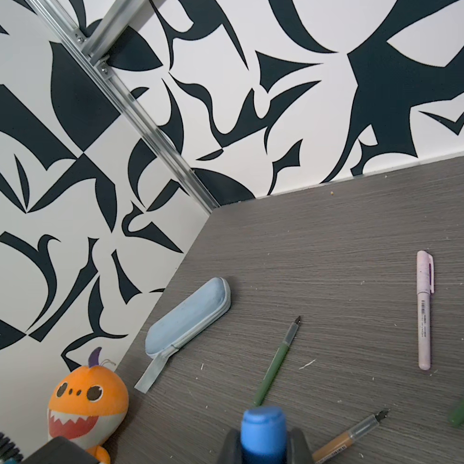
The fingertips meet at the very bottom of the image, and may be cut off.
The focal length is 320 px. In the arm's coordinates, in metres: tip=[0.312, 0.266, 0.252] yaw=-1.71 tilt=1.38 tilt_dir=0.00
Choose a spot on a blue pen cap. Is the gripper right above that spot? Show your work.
Blue pen cap: pixel (263, 425)
Spot straight below the gripper: (269, 444)
Gap right in the image ~ 0.006 m
Gap up in the image ~ -0.001 m
Image right, in the arm's axes = (cos(yaw), sin(yaw)) = (cos(-1.71), sin(-1.71)) = (-0.139, -0.990)
Image up, in the arm's axes = (-sin(yaw), cos(yaw)) = (0.990, -0.139)
Move = gap right * image right + gap up * image up = 0.006 * (-0.139, -0.990) + (-0.001) * (0.990, -0.139) = (-0.002, -0.006) m
Target = tip + move = (0.312, 0.266) + (-0.002, -0.006) = (0.310, 0.260) m
Length of the move = sqrt((-0.002)**2 + (-0.006)**2) = 0.006 m
Lined up (within 0.02 m)? 0.006 < 0.02, so yes
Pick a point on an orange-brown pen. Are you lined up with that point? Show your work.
Orange-brown pen: pixel (351, 435)
Spot straight below the gripper: (269, 444)
Gap right in the image ~ -0.057 m (as if seen from straight overhead; perspective puts the point's pixel right of the landing spot)
Gap up in the image ~ 0.097 m
Image right, in the arm's axes = (cos(yaw), sin(yaw)) = (cos(-1.71), sin(-1.71)) = (-0.139, -0.990)
Image up, in the arm's axes = (-sin(yaw), cos(yaw)) = (0.990, -0.139)
Move = gap right * image right + gap up * image up = -0.057 * (-0.139, -0.990) + 0.097 * (0.990, -0.139) = (0.104, 0.043) m
Target = tip + move = (0.312, 0.266) + (0.104, 0.043) = (0.416, 0.309) m
Length of the move = sqrt(0.104**2 + 0.043**2) = 0.113 m
Lined up (within 0.02 m)? 0.113 >= 0.02, so no
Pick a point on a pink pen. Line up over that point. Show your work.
Pink pen: pixel (425, 311)
Spot straight below the gripper: (269, 444)
Gap right in the image ~ 0.051 m
Gap up in the image ~ 0.191 m
Image right, in the arm's axes = (cos(yaw), sin(yaw)) = (cos(-1.71), sin(-1.71)) = (-0.139, -0.990)
Image up, in the arm's axes = (-sin(yaw), cos(yaw)) = (0.990, -0.139)
Move = gap right * image right + gap up * image up = 0.051 * (-0.139, -0.990) + 0.191 * (0.990, -0.139) = (0.182, -0.077) m
Target = tip + move = (0.312, 0.266) + (0.182, -0.077) = (0.494, 0.189) m
Length of the move = sqrt(0.182**2 + (-0.077)**2) = 0.198 m
Already lined up (within 0.02 m)? 0.198 >= 0.02, so no
